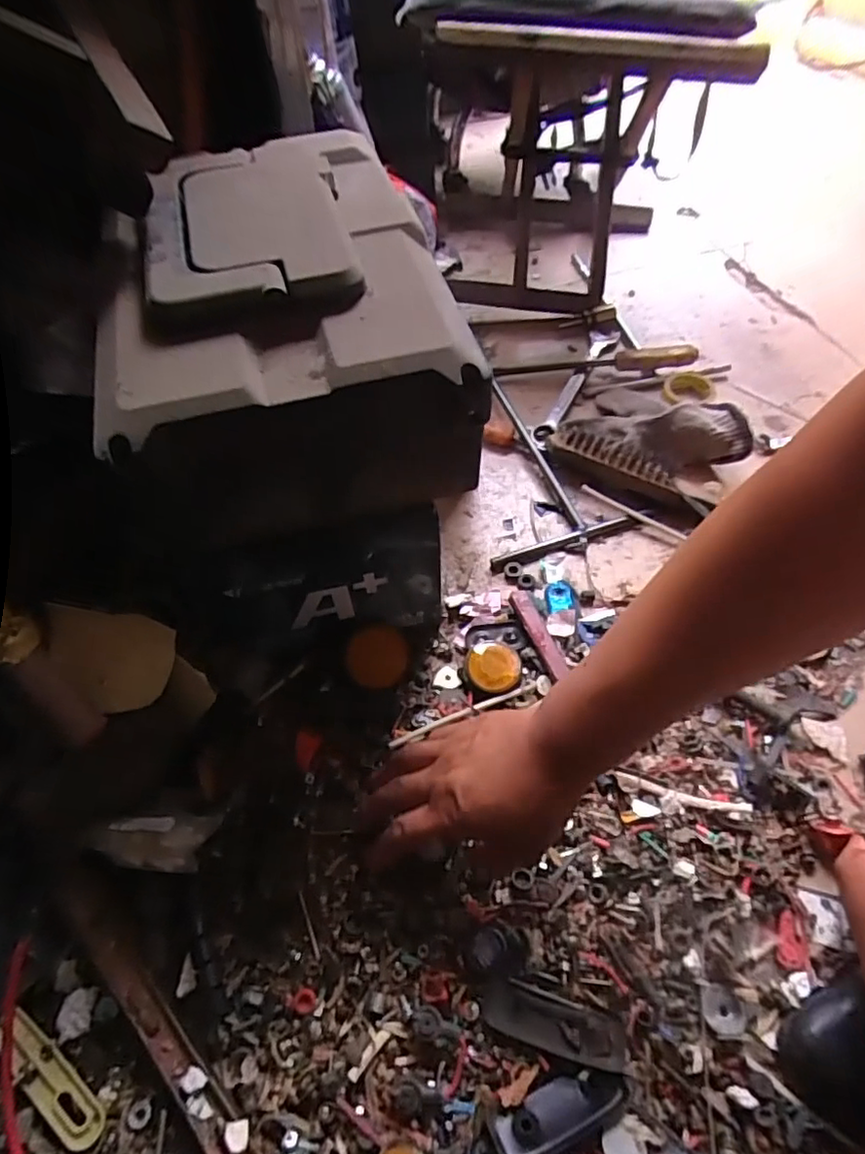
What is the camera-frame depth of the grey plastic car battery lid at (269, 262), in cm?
37.4
